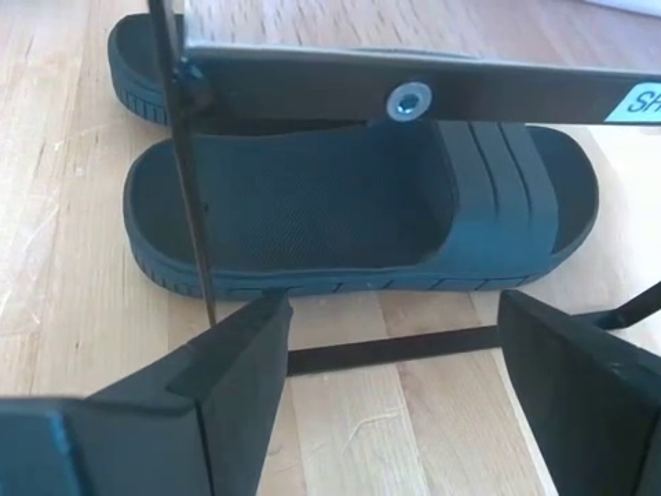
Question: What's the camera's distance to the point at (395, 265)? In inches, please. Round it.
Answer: 8 in

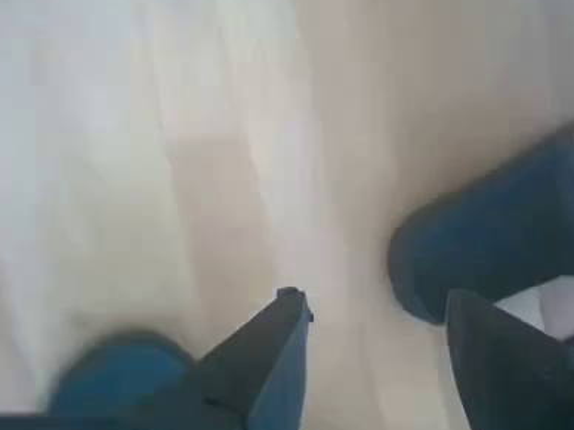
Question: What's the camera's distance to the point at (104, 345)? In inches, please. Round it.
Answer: 11 in

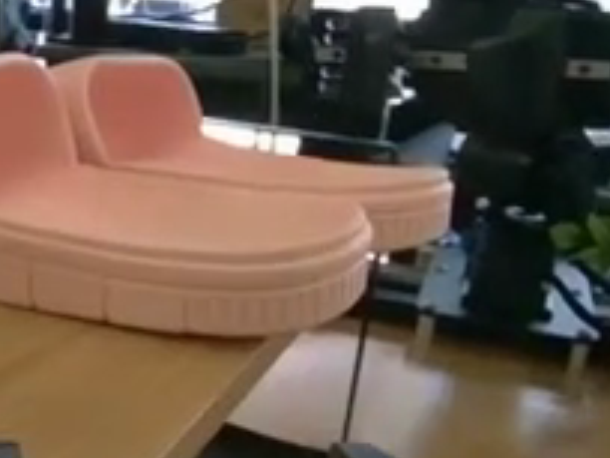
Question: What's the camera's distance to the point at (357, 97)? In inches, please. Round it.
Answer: 24 in

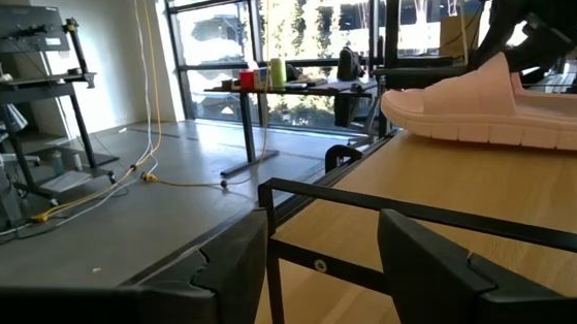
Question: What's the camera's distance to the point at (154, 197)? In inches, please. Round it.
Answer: 95 in

